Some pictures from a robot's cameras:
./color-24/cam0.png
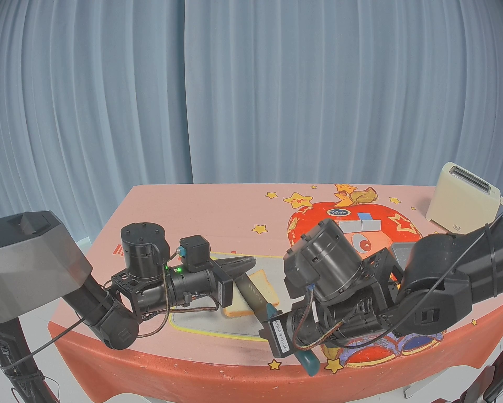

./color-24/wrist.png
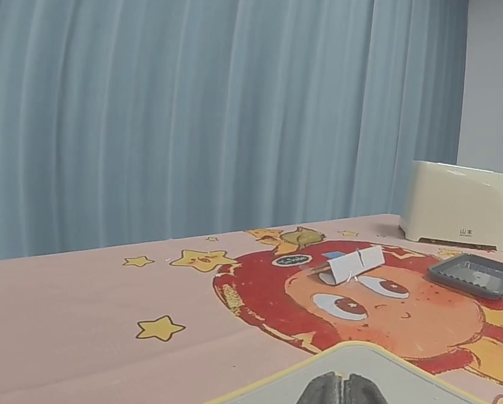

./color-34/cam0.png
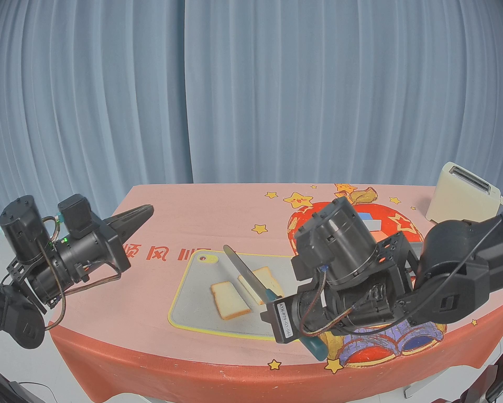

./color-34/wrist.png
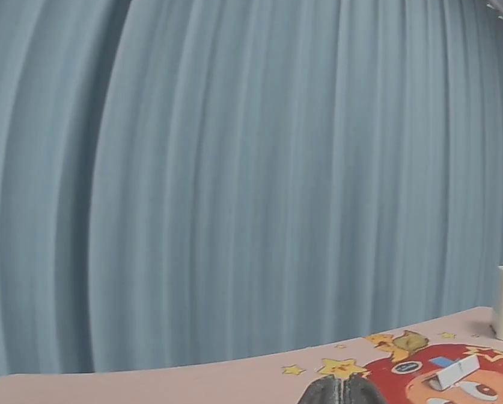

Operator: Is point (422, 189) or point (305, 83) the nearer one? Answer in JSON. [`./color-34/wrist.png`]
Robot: {"value": "point (305, 83)"}
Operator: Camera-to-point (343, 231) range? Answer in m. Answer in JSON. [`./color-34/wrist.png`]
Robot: {"value_m": 1.21}
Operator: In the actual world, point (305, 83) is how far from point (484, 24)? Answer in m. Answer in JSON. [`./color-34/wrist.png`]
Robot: {"value_m": 1.82}
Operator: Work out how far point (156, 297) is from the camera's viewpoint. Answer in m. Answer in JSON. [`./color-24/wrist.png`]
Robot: {"value_m": 0.29}
